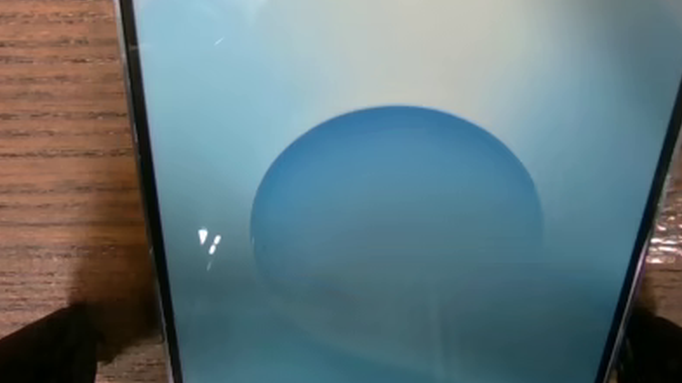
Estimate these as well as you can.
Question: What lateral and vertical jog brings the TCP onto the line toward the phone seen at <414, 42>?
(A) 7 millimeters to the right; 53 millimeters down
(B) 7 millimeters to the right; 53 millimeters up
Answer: (B) 7 millimeters to the right; 53 millimeters up

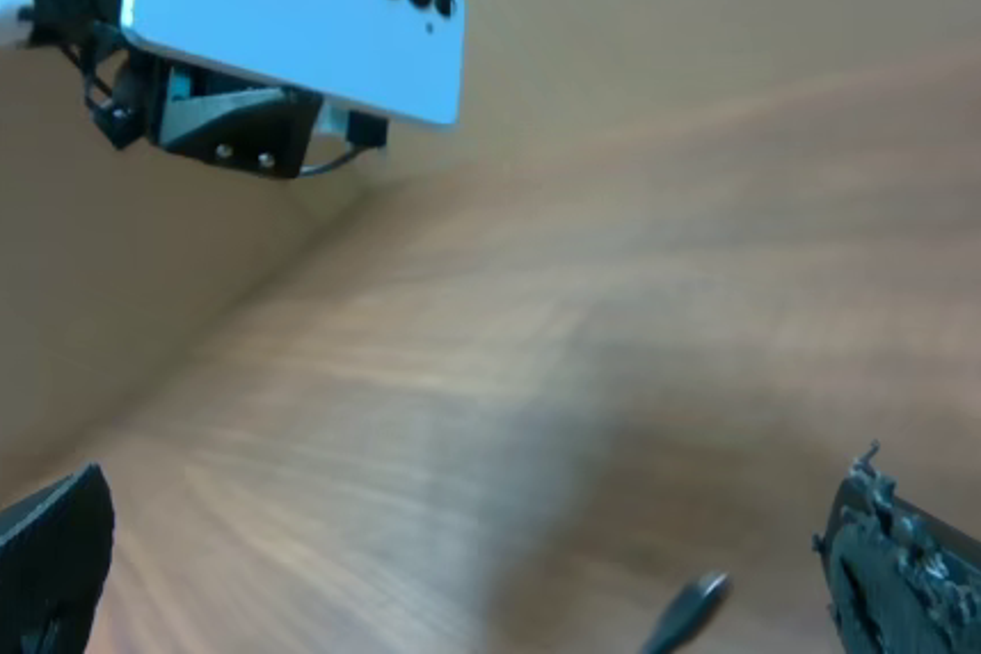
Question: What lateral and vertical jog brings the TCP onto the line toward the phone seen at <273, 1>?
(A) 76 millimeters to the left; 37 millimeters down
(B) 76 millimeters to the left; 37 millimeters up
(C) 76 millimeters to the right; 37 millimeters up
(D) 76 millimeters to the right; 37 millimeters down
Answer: (B) 76 millimeters to the left; 37 millimeters up

